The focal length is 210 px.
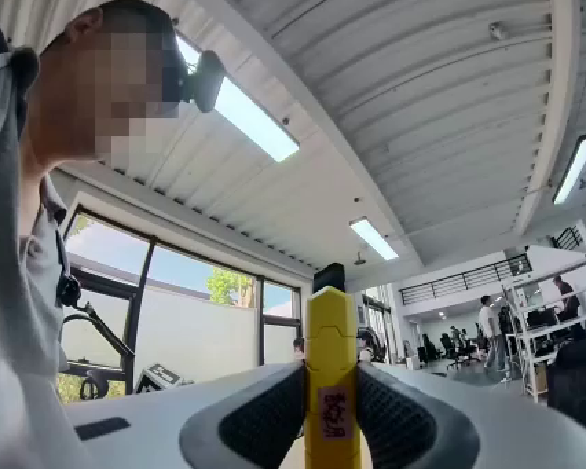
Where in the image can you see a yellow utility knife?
(329, 414)

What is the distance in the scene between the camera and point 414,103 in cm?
137.0

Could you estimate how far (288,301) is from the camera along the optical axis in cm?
381.6

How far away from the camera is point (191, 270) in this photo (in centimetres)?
270.5

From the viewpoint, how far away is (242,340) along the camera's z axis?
2.822m

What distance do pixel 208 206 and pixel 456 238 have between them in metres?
3.904

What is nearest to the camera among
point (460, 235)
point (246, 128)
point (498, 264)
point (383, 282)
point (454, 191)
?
point (246, 128)

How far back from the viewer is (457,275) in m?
5.076

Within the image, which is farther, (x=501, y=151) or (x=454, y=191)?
(x=454, y=191)

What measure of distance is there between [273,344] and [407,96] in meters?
3.560

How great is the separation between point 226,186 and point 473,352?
762.3cm

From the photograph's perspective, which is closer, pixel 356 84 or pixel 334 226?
pixel 356 84

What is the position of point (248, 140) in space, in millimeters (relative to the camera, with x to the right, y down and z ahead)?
(-393, -800, 1772)

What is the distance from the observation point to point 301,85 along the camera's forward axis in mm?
1195

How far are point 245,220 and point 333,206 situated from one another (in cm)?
114.0

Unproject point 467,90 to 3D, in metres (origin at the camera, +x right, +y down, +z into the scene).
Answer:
(1.279, -1.197, 1.161)

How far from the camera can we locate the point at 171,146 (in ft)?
5.854

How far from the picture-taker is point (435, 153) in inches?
67.85
